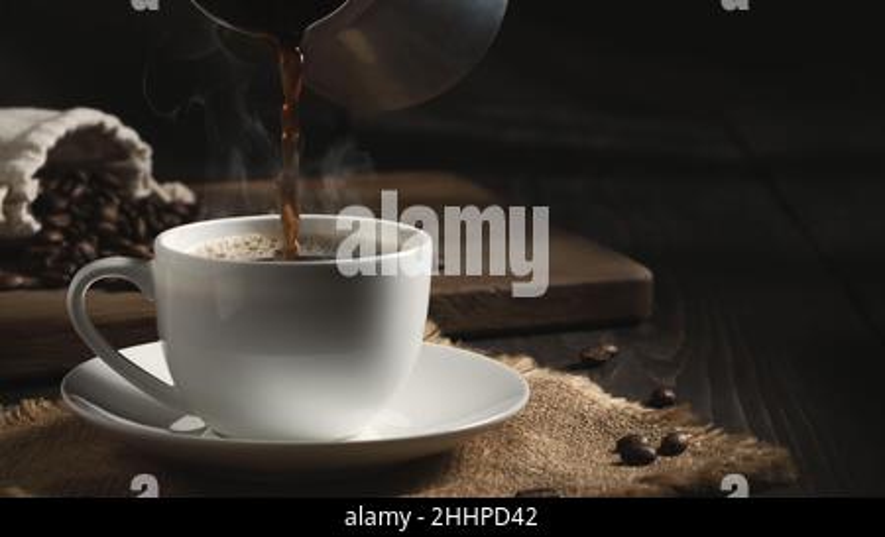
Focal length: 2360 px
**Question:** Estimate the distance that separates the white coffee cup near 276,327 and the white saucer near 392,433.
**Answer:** 6.7 cm.

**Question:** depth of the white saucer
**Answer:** 77.2 cm.

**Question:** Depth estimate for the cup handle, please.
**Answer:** 76.5 cm.

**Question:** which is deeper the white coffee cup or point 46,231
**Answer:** Point 46,231.

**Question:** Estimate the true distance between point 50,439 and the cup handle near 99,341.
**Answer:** 4.0 cm.

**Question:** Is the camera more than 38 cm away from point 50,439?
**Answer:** Yes.

